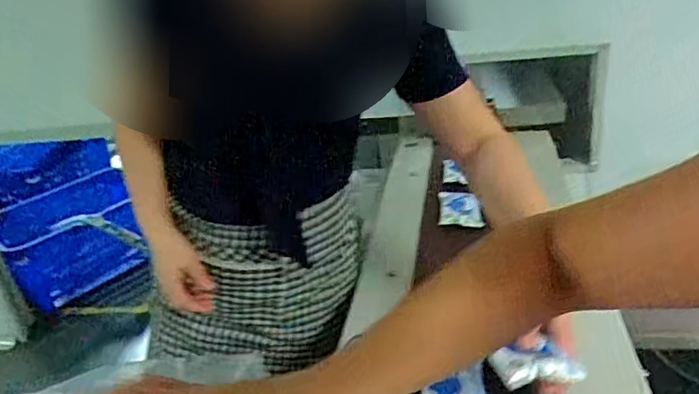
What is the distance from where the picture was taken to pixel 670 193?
308mm

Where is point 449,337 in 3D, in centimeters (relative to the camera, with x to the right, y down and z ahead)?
(6.6, 9.3, 35.5)

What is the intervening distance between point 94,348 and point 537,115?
73.01 inches

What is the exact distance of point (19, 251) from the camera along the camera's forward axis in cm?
191.0

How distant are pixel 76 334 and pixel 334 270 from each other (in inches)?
64.43

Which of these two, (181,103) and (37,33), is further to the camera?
(37,33)

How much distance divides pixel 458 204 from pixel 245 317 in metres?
0.489

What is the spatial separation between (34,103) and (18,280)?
0.825 metres

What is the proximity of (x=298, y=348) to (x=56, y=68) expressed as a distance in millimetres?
967

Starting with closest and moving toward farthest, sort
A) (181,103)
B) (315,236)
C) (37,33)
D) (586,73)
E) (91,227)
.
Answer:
(181,103)
(315,236)
(37,33)
(586,73)
(91,227)

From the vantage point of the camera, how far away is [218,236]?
792 mm

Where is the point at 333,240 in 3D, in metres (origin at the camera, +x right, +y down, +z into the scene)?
(-0.026, 0.071, 0.872)

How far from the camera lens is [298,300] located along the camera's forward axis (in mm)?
872

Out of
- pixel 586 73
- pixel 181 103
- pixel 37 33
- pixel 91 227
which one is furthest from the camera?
pixel 91 227

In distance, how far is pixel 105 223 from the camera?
2030mm

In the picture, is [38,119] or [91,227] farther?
[91,227]

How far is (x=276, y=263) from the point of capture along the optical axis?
0.819m

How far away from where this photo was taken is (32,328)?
2.006 m

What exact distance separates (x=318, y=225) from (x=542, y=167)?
34.79 inches

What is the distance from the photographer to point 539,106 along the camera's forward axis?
138.2 cm

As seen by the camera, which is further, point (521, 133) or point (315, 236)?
point (521, 133)

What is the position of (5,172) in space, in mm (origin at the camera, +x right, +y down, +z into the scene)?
(-1412, -101, 2189)

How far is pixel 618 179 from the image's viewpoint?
1.578 metres
